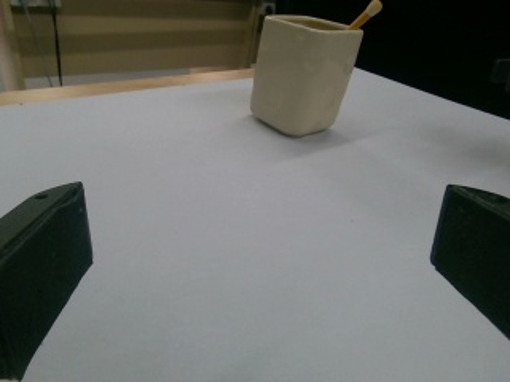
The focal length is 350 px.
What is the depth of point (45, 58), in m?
1.40
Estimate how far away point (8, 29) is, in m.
1.30
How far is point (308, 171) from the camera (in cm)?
31.9
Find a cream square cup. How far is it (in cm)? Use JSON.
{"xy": [308, 51], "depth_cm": 32.0}
